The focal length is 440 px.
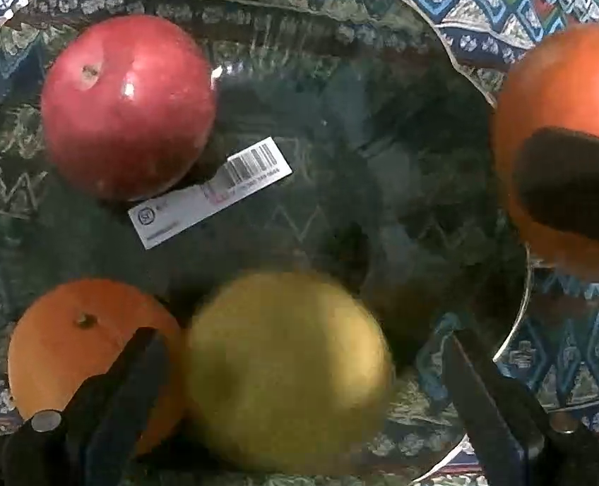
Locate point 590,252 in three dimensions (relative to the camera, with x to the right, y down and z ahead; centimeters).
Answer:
(5.9, 0.3, 7.4)

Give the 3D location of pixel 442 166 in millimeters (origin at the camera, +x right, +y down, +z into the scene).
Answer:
(61, -33, 177)

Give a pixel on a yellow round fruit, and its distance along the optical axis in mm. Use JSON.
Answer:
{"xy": [289, 374], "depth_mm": 125}

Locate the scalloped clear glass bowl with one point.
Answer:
[473, 79]

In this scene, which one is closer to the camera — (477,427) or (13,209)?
(477,427)

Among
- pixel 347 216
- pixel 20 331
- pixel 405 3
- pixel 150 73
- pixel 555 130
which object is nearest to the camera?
pixel 555 130

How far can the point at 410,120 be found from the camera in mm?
179

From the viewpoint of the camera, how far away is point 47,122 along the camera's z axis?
131 millimetres

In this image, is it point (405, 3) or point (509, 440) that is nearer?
point (509, 440)

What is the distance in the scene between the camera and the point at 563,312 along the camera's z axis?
186 mm

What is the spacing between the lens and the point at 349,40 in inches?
7.08

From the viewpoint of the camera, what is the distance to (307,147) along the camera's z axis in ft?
0.647

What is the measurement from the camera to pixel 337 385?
0.127m

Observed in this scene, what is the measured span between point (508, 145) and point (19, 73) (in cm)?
21.3

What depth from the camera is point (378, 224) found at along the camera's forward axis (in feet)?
0.636

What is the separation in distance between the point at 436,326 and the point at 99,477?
14.9 centimetres

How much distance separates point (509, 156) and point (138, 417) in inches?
3.92

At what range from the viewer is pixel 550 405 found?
0.573 feet

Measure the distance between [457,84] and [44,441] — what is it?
0.593ft

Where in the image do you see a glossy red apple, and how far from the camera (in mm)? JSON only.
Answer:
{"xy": [126, 106], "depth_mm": 134}
